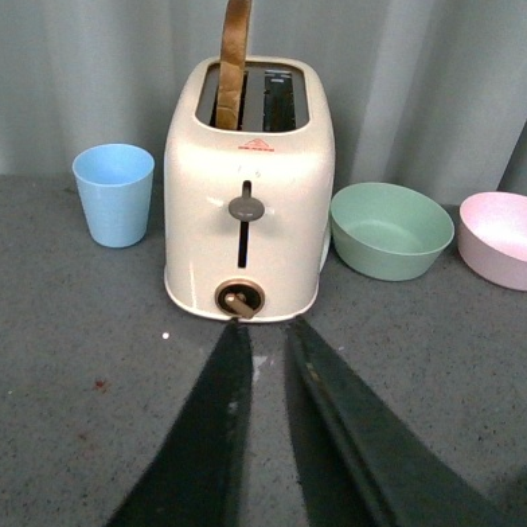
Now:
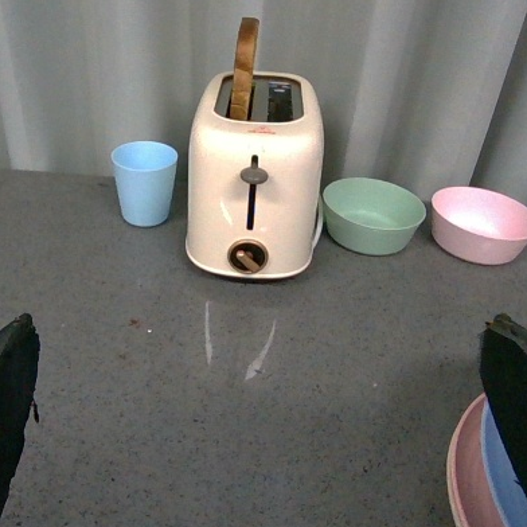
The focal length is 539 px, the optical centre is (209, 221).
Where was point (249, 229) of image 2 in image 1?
[241, 267]
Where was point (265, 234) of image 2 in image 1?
[260, 273]
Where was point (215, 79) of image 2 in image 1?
[198, 70]
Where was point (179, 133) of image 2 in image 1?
[158, 126]
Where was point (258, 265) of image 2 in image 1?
[252, 309]
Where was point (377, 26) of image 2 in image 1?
[396, 0]
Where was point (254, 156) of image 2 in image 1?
[247, 182]
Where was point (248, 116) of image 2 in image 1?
[238, 120]
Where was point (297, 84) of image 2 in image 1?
[300, 72]
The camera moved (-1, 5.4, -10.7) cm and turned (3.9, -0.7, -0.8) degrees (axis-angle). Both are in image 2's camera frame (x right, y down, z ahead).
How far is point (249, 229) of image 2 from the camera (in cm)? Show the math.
Same point in image 1: (241, 267)
Lens distortion: small
With the camera's turn undone = (241, 267) rotated by (-3.9, 0.7, 0.8) degrees = (247, 305)
Disparity in y = 305 − 229 = 76 px
Pixels from centre = 305 − 221 = 84 px
Depth = (focal length × move down − pixels from centre × move ahead) / disparity = (539 × 5.4 − 84 × (-10.7)) / 76 = (2910.6 − (-898.8)) / 76 = 3809.4 / 76 = 50.1 cm
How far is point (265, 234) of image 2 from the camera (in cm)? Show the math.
Same point in image 1: (260, 273)
Lens distortion: small
With the camera's turn undone = (260, 273) rotated by (-3.9, 0.7, 0.8) degrees = (266, 311)
Disparity in y = 311 − 234 = 77 px
Pixels from centre = 311 − 221 = 90 px
Depth = (focal length × move down − pixels from centre × move ahead) / disparity = (539 × 5.4 − 90 × (-10.7)) / 77 = (2910.6 − (-963)) / 77 = 3873.6 / 77 = 50.3 cm
